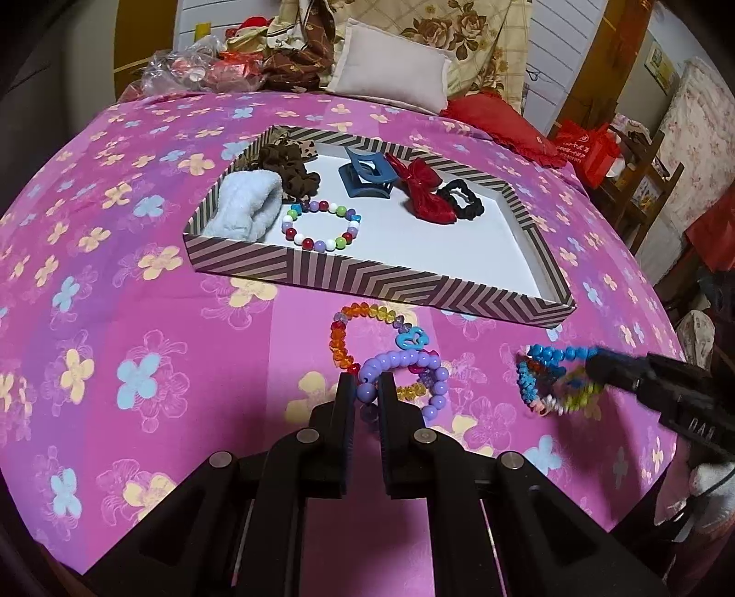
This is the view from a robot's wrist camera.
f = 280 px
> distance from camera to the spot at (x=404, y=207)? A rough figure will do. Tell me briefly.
I'd say 0.29m.
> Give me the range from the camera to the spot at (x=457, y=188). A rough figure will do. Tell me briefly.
The camera is 0.35m from the spot at (x=457, y=188).
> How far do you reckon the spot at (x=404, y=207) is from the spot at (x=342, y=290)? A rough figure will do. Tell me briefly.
0.14m or so.
